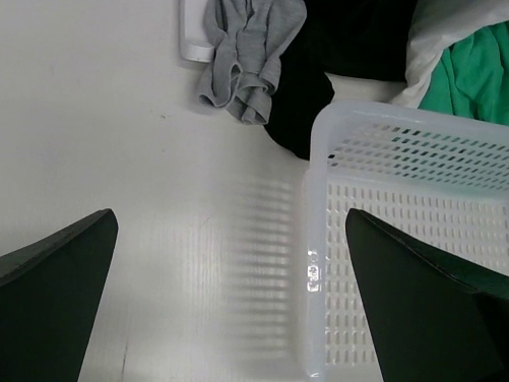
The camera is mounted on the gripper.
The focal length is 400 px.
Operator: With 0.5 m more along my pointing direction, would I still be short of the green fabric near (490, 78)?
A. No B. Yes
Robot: A.
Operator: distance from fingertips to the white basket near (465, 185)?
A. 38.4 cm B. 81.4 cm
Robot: A.
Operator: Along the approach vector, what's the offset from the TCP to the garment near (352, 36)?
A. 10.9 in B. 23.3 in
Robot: A.
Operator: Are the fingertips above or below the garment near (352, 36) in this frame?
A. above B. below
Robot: B.
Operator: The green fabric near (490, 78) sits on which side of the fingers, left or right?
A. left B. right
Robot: B.
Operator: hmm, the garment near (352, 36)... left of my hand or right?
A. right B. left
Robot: A.
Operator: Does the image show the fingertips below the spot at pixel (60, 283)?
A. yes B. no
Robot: B.
